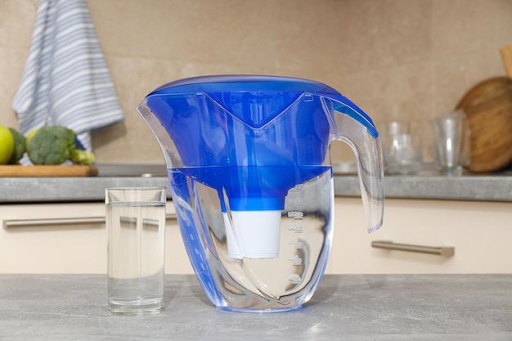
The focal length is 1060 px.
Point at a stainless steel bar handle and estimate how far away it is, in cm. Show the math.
Location: (60, 222)
Endpoints: (3, 223), (175, 217)
Apparent size = √((175 − 3)² + (223 − 217)²) = 172 px
Real size ≈ 37.6 cm
Distance from the camera = focal length × real size / apparent size = 1060 × 37.6 / 172 = 231.7 cm
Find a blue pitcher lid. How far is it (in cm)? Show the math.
Location: (266, 86)
Endpoints: (148, 94), (370, 118)
Apparent size = √((370 − 148)² + (118 − 94)²) = 223 px
Real size ≈ 23.3 cm
Distance from the camera = focal length × real size / apparent size = 1060 × 23.3 / 223 = 110.8 cm
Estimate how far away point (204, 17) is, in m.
3.437
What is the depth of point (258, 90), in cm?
108.7
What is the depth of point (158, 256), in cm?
109.5
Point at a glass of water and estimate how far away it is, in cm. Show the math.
Location: (136, 249)
Endpoints: (136, 187), (136, 315)
Apparent size = 315 − 187 = 128 px
Real size ≈ 13.1 cm
Distance from the camera = focal length × real size / apparent size = 1060 × 13.1 / 128 = 108.5 cm
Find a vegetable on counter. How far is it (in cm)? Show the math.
Location: (56, 147)
Endpoints: (27, 141), (93, 154)
Apparent size = √((93 − 27)² + (154 − 141)²) = 67 px
Real size ≈ 16.7 cm
Distance from the camera = focal length × real size / apparent size = 1060 × 16.7 / 67 = 264.2 cm
